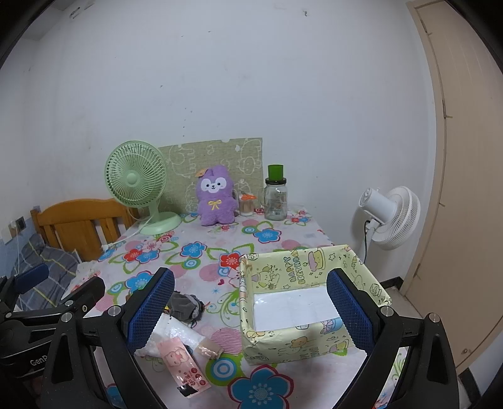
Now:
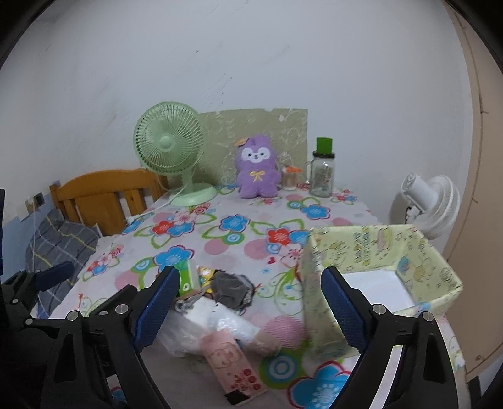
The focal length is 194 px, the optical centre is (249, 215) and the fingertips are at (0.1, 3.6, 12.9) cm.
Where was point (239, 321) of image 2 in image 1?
[187, 331]
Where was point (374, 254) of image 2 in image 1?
[308, 274]
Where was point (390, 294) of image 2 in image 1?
[327, 309]
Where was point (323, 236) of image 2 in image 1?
[254, 262]
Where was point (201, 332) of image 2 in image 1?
[159, 339]
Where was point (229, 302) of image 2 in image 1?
[179, 316]
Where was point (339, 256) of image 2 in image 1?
[272, 277]
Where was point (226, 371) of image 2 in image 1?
[178, 368]
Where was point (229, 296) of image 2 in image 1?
[180, 312]
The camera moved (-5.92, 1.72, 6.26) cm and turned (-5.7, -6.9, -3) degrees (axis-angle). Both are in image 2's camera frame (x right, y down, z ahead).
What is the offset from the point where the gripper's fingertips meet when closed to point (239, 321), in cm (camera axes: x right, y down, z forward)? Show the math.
Same point in image 1: (187, 331)
Lens distortion: too large to triangulate
Depth by eye ≈ 21.0 cm
Right of the camera ≈ -1.3 cm
Down from the camera ≈ 12.8 cm
From the fingertips = (right, down, depth) - fingertips = (-1.3, 12.8, 21.0) - (0.1, 3.6, 12.9) = (-1.4, 9.2, 8.1) cm
Would the fingertips close on that exact spot? no
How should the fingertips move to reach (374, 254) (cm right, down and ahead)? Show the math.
Same point in image 1: (308, 274)
Lens distortion: too large to triangulate
Depth by eye ≈ 25.9 cm
Right of the camera ≈ 20.0 cm
Down from the camera ≈ 6.2 cm
From the fingertips = (right, down, depth) - fingertips = (20.0, 6.2, 25.9) - (0.1, 3.6, 12.9) = (19.9, 2.6, 13.0) cm
Would the fingertips close on that exact spot? no
